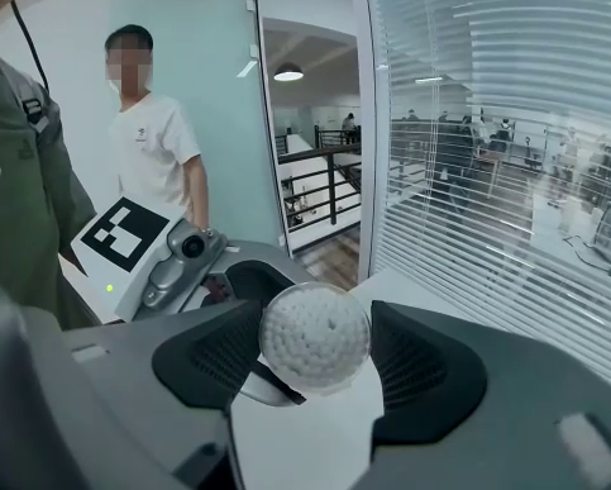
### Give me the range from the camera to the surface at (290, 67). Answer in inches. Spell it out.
eighty-three inches

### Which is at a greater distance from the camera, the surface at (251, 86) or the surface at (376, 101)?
the surface at (251, 86)

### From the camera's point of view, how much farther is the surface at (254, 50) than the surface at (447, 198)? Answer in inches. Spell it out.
sixteen inches

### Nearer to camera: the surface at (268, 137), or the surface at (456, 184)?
the surface at (456, 184)

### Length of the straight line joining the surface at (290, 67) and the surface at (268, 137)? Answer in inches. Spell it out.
eighty-six inches

